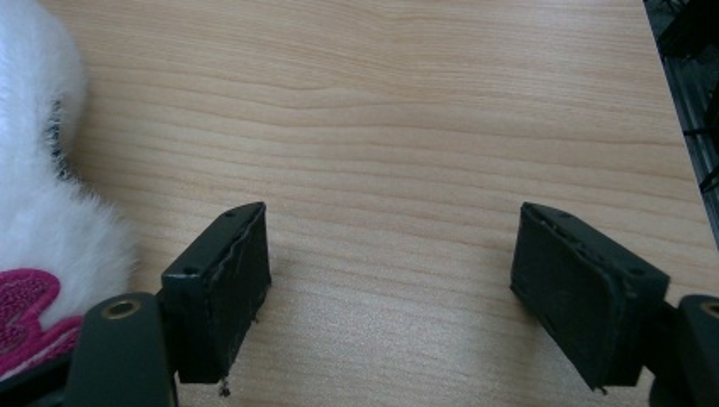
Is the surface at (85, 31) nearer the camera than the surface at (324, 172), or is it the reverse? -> the surface at (324, 172)
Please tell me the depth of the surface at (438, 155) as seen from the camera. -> 12.5cm
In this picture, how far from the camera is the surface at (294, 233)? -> 11.1cm
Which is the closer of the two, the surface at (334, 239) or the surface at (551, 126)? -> the surface at (334, 239)
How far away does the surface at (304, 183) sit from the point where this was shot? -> 12.0cm
